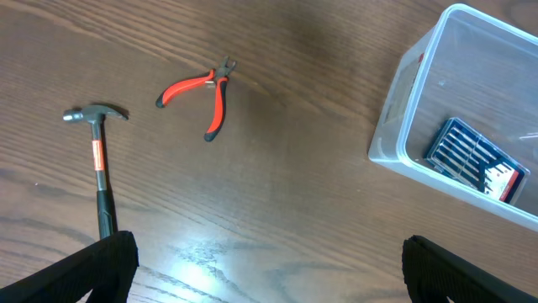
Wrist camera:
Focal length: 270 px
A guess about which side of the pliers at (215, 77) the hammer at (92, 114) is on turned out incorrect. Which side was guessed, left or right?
right
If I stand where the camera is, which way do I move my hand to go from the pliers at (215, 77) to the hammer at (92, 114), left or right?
left
